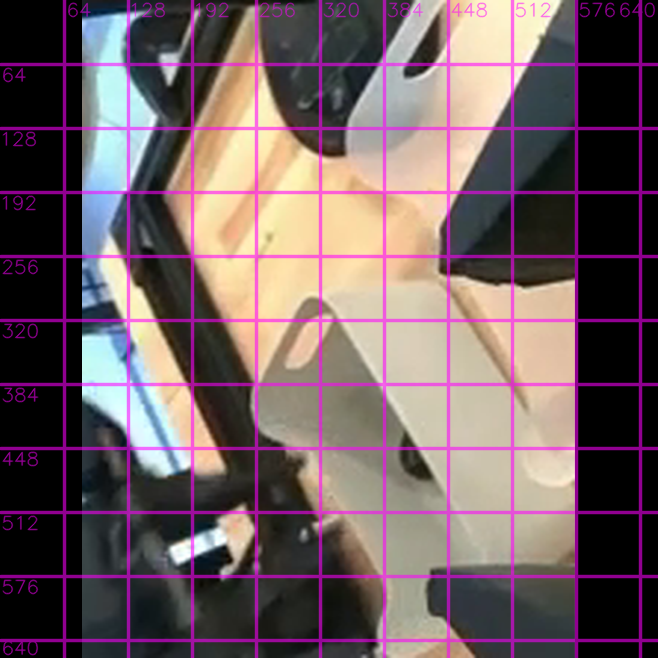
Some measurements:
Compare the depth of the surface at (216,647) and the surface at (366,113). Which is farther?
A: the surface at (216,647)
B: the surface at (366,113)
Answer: B
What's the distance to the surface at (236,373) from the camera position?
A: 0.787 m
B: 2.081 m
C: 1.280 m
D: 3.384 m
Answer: A
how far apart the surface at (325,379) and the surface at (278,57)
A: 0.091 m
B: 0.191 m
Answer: B
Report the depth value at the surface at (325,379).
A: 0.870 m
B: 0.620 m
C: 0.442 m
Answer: B
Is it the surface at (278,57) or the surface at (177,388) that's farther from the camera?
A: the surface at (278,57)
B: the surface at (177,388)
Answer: B
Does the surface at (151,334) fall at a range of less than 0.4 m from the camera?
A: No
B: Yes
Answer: A
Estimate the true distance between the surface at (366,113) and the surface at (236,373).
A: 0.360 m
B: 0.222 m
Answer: A
